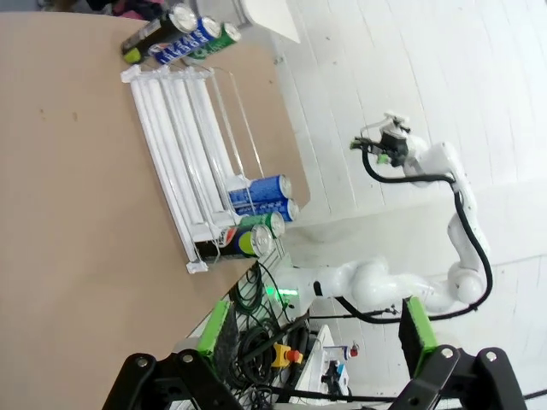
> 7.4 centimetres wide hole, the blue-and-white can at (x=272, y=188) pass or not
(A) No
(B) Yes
B
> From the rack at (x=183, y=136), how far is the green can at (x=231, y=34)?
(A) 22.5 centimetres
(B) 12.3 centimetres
A
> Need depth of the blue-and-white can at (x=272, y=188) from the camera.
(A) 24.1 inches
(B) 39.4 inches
A
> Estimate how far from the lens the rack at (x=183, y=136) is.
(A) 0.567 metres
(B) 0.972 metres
A
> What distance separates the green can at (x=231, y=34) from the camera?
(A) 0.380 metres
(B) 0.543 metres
B
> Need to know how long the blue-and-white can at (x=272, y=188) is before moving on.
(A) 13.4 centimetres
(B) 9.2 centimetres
A
